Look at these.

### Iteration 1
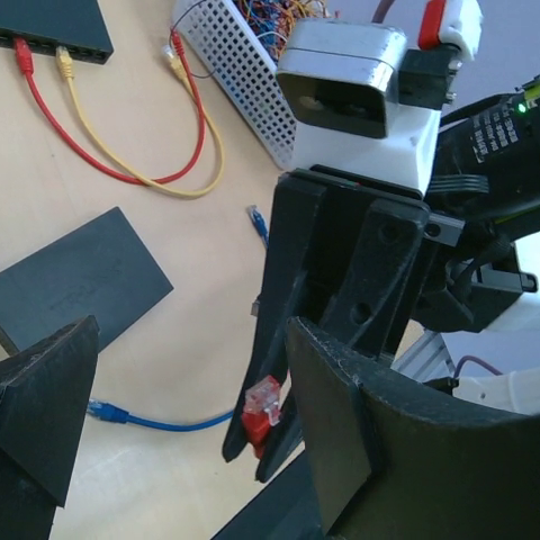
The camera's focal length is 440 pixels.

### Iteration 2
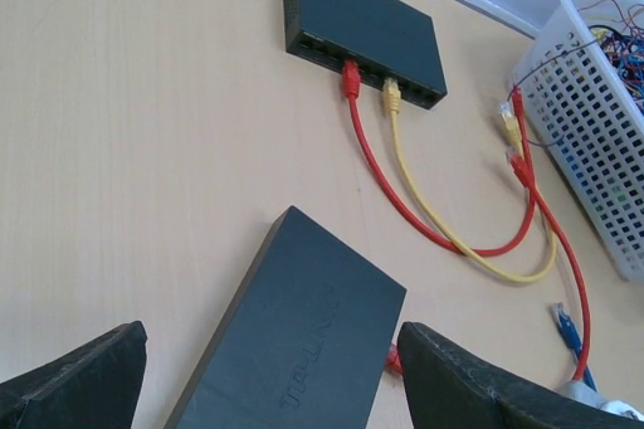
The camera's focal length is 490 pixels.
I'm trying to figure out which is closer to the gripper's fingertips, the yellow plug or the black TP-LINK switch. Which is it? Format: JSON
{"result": "black TP-LINK switch"}
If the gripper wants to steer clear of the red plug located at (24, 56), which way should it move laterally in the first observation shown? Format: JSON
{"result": "right"}
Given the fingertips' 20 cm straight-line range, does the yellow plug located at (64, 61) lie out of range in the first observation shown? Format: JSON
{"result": true}
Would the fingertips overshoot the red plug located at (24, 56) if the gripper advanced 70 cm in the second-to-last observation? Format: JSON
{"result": true}
